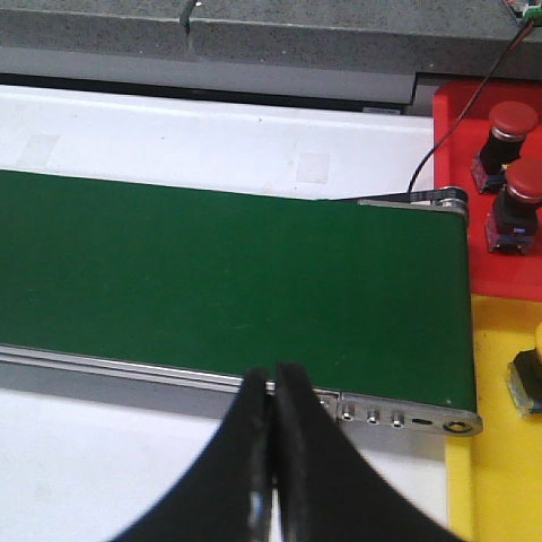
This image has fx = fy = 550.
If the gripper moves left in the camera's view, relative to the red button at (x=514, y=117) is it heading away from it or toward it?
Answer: away from it
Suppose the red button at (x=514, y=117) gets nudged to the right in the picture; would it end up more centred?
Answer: no
